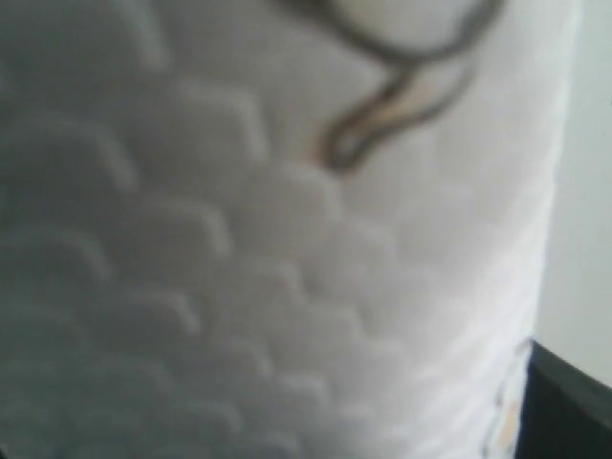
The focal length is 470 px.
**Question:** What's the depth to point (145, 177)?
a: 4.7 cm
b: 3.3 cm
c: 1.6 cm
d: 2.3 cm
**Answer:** a

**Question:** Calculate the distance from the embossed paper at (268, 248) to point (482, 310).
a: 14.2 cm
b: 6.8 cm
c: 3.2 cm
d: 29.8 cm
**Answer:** c

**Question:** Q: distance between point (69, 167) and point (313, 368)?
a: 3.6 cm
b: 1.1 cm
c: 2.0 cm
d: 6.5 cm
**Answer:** a

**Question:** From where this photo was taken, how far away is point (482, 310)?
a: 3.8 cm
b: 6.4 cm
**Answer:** b

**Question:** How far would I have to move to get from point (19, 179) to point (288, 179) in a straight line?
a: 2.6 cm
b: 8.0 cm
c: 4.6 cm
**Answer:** a

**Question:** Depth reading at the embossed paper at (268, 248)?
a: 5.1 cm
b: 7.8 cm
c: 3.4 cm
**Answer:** a

